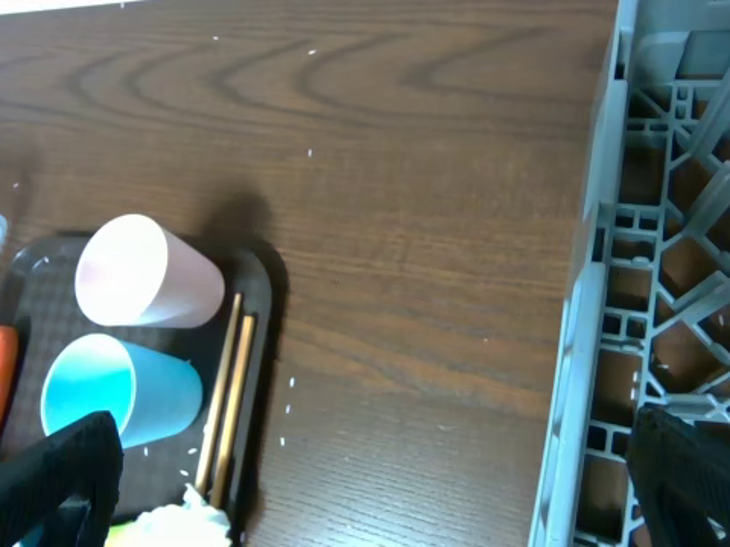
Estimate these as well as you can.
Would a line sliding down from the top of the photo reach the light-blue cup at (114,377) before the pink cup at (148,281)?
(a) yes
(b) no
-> b
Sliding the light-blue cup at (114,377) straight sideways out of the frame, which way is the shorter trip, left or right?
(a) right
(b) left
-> b
